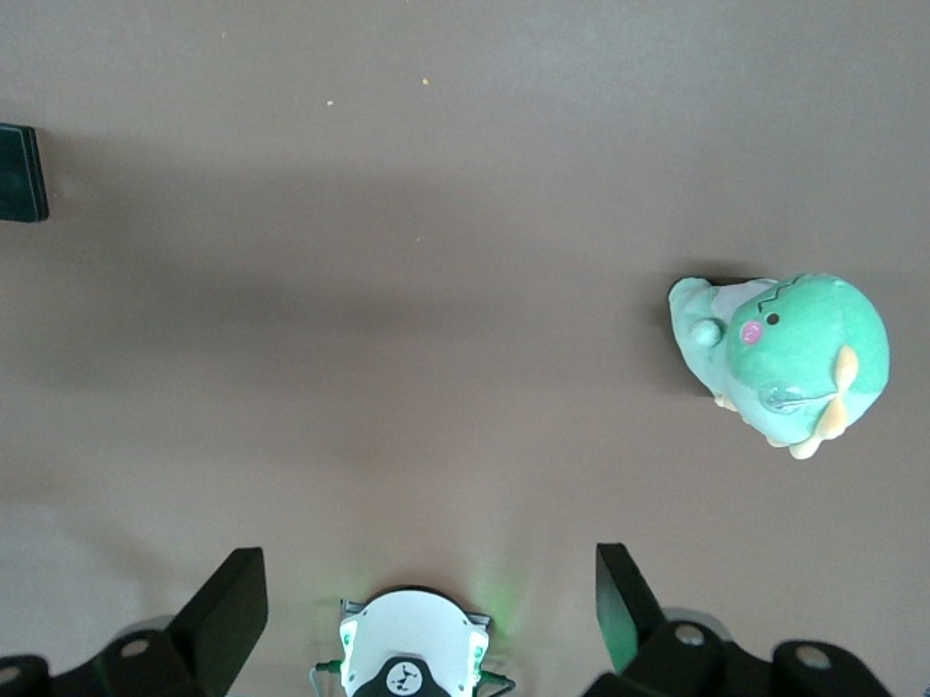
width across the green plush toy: 0.154m.
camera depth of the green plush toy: 0.374m.
